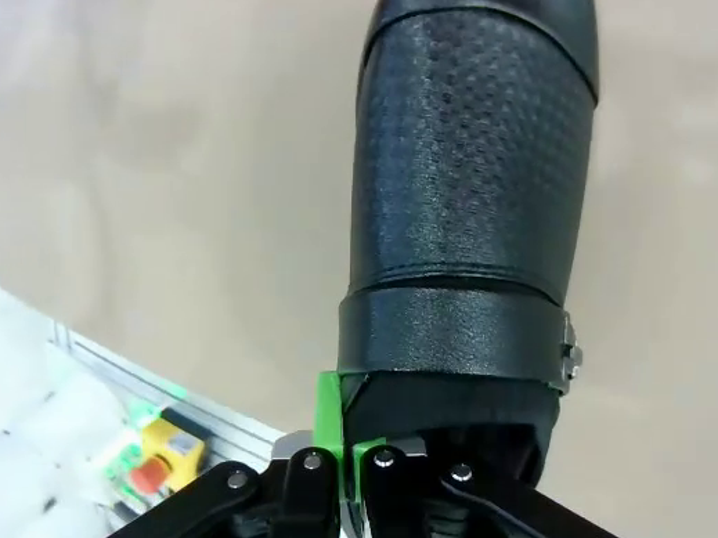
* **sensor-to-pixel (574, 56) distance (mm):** 132
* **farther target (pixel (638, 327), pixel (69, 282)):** pixel (69, 282)
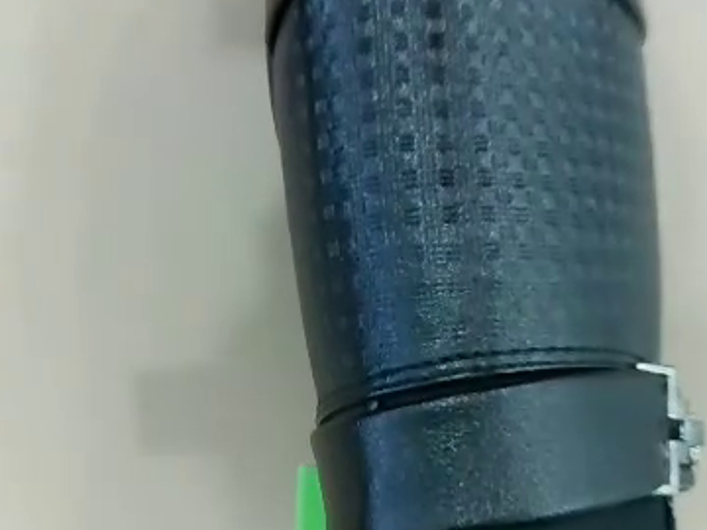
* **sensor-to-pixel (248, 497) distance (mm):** 212
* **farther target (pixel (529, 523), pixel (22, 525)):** pixel (22, 525)
